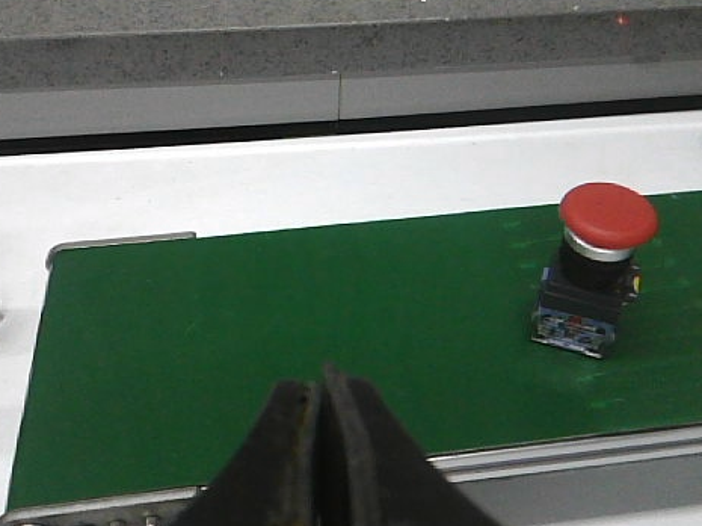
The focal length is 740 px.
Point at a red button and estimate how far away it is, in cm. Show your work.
Position in the image: (606, 215)
Endpoints: (562, 216), (657, 216)
Span in pixels = 657 - 562 = 95 px
True span: about 3.8 cm
Depth = focal length * true span / span in pixels = 740 * 3.8 / 95 = 29.6 cm
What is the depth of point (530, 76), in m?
0.580
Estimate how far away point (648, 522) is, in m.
0.359
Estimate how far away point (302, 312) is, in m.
0.368
